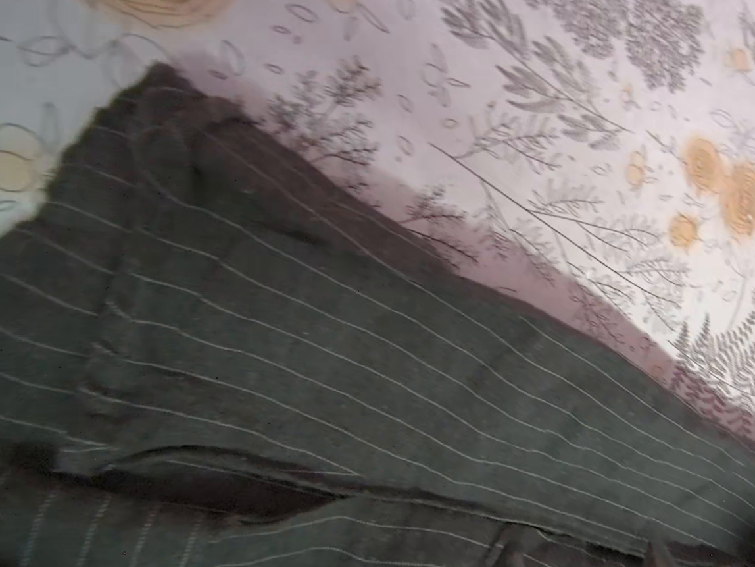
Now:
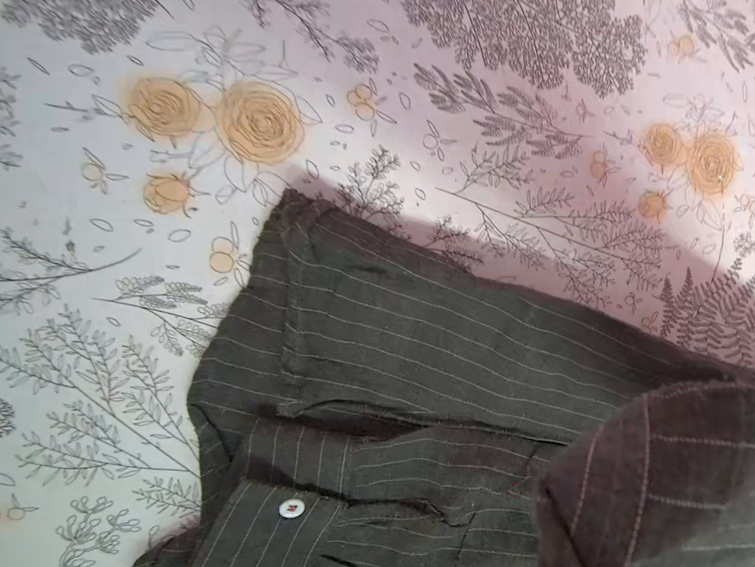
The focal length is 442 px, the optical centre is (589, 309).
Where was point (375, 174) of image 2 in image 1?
[339, 98]
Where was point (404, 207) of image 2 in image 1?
[377, 157]
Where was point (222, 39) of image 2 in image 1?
out of view
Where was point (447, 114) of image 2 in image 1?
[462, 45]
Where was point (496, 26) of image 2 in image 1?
out of view
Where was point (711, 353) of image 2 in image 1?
[715, 417]
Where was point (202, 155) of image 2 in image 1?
out of view
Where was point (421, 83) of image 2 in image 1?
out of view
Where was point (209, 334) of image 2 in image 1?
out of view
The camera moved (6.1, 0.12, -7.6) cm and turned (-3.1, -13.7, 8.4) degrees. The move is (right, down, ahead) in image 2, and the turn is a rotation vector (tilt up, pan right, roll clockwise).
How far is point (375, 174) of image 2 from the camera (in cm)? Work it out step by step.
Same point in image 1: (339, 98)
Lens distortion: small, but non-square pixels can throw off triangulation
Depth by eye ≈ 25.4 cm
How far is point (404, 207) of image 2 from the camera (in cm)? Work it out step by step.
Same point in image 1: (377, 157)
Lens distortion: small, but non-square pixels can throw off triangulation
Depth by eye ≈ 26.0 cm
